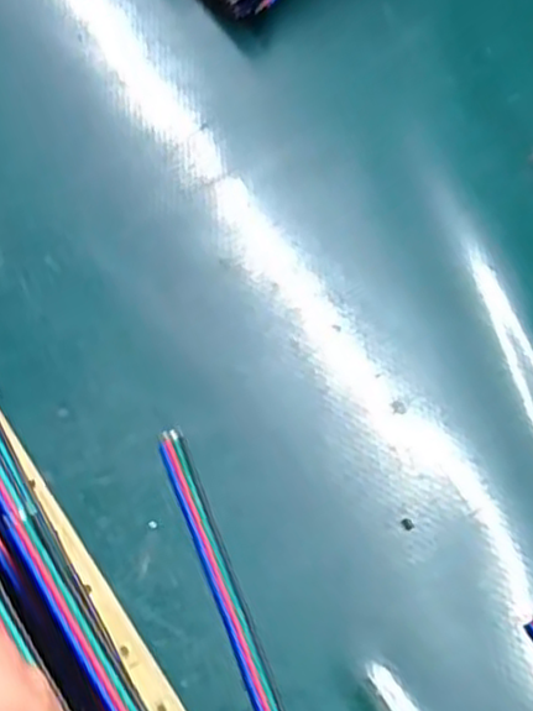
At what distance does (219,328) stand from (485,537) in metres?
0.085

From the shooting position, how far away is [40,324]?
0.223 metres

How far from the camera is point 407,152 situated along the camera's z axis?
0.822 ft

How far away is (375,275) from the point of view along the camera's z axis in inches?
9.26

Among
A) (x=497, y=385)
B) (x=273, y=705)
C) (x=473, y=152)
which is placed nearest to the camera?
(x=273, y=705)

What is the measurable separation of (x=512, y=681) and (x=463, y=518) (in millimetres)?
37

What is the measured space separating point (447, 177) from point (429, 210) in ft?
0.045

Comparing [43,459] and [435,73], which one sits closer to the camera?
[43,459]

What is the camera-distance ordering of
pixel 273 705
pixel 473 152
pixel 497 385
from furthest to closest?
pixel 473 152
pixel 497 385
pixel 273 705

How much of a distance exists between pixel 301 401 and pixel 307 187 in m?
0.066

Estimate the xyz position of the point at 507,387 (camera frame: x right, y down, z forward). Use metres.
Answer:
(0.064, 0.008, 0.226)

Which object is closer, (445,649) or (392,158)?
(445,649)

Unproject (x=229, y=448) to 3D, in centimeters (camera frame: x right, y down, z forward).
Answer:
(-1.0, 2.3, 21.5)

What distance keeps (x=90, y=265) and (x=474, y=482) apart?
0.118 m

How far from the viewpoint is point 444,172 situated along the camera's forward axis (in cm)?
24.8

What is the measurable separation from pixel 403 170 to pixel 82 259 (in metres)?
0.099

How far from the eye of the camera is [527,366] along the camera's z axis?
0.228 metres

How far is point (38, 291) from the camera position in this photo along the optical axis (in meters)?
0.227

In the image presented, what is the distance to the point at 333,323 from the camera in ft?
0.750

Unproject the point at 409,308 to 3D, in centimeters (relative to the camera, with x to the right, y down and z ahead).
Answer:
(3.9, -1.3, 23.2)

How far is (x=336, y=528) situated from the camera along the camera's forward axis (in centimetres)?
21.2

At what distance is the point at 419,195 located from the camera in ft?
0.801
